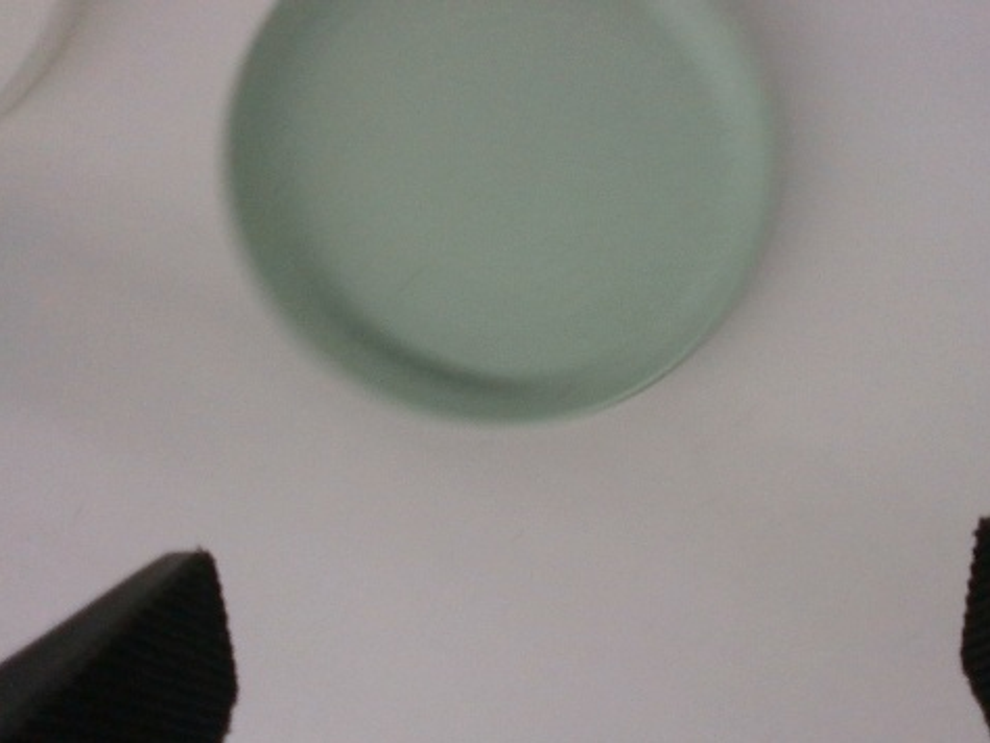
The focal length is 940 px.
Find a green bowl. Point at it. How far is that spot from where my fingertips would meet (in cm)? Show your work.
Where the fingertips would meet: at (608, 635), depth ≈ 11.9 cm
Green bowl: at (498, 199), depth ≈ 32.4 cm
Ahead = object depth − fingertip depth = 32.4 − 11.9 = 20.5 cm
Right of the fingertips ≈ -2.5 cm
Down from the fingertips ≈ -9.4 cm
Distance = √(ahead² + right² + down²) = √(20.5² + (-2.5)² + (-9.4)²) = 22.7 cm
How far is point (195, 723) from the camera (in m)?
0.110
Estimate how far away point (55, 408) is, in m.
0.337
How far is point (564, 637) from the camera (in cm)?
30.5
